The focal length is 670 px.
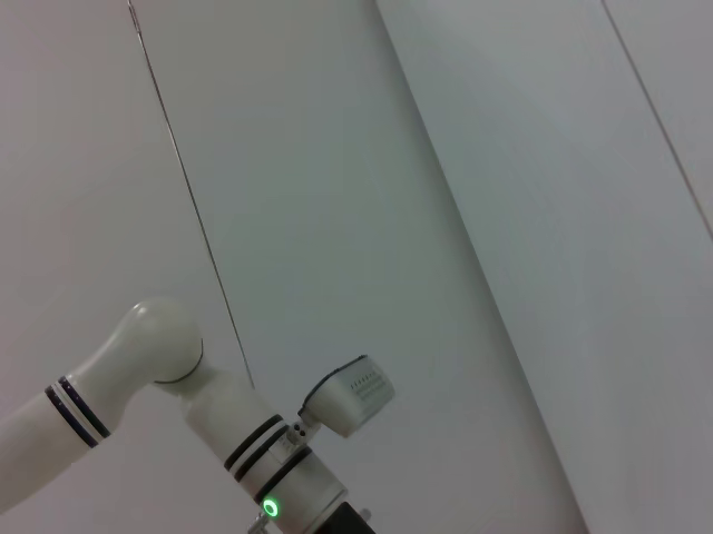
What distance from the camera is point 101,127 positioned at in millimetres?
988

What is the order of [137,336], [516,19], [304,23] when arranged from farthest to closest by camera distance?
[304,23], [516,19], [137,336]

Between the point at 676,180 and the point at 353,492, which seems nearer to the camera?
the point at 676,180

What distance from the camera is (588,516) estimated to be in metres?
0.86

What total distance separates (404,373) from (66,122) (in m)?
0.61

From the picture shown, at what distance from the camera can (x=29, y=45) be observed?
0.99 m

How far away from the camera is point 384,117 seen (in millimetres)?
1076

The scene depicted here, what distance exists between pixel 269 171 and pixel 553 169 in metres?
0.44

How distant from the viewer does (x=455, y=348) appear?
3.365ft

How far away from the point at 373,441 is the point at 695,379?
46.3 centimetres

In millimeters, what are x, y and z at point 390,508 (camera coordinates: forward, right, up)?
(959, 37, -340)

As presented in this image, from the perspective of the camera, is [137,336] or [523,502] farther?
[523,502]

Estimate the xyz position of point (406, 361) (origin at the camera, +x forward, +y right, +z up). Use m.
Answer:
(1.010, 0.063, -0.139)

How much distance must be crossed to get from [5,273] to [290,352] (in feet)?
1.31

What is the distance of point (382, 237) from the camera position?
104.0cm

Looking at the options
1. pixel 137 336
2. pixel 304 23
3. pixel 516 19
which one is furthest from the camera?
pixel 304 23

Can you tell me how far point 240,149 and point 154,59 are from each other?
0.18 meters

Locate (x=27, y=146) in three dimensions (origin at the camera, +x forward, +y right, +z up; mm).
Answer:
(961, -475, 173)

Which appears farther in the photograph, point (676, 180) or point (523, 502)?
point (523, 502)

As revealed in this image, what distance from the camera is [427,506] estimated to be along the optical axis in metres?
0.97

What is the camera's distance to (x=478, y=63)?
880 millimetres

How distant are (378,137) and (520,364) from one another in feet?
1.36

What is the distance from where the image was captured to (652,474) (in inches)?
29.19
